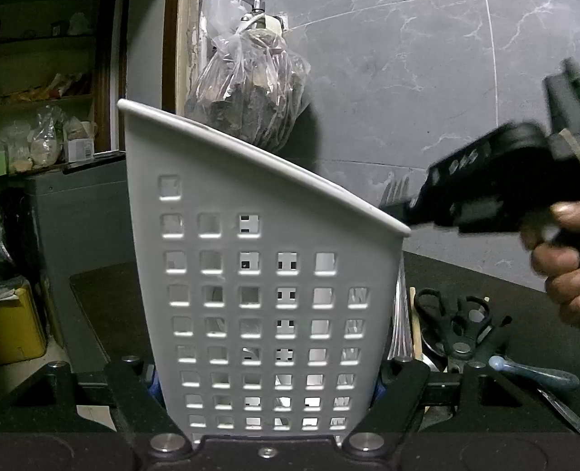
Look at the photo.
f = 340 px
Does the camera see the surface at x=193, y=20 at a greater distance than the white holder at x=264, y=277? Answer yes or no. yes
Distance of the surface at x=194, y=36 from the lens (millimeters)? 703 mm
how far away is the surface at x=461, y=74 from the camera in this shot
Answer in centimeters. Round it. 43 cm
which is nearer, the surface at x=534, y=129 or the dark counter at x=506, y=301 the surface at x=534, y=129
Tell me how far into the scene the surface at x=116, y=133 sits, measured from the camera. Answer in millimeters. 1650 mm
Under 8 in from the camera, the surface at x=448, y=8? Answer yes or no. no
